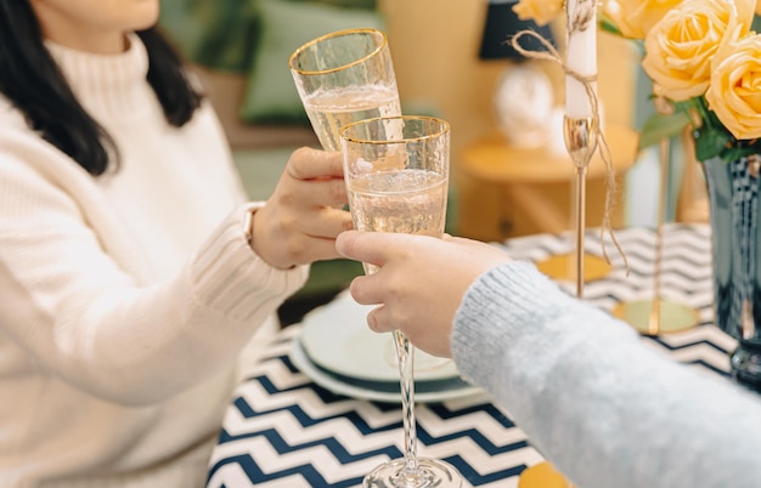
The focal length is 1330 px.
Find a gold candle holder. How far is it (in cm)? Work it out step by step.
Position in the image: (580, 159)
Edges: (580, 295), (582, 118)
Apparent span = √((582 - 580)² + (295 - 118)²) = 177 px
Physical span ≈ 19.6 cm
Distance from the camera = focal length · physical span / apparent span = 1330 · 19.6 / 177 = 147.3 cm
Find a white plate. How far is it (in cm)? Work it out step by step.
Position in the image: (372, 393)
Edges: (294, 364), (484, 396)
Apparent span = √((484 - 294)² + (396 - 364)²) = 193 px
Physical span ≈ 24.9 cm
Distance from the camera = focal length · physical span / apparent span = 1330 · 24.9 / 193 = 171.6 cm
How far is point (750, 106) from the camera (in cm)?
142.1
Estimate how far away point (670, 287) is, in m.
2.038
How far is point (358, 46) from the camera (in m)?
1.508
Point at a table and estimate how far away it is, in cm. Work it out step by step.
Position in the image: (451, 429)
Edges: (210, 476), (710, 287)
Apparent span = √((710 - 210)² + (476 - 287)²) = 535 px
Physical span ≈ 66.8 cm
Distance from the camera = focal length · physical span / apparent span = 1330 · 66.8 / 535 = 166.1 cm
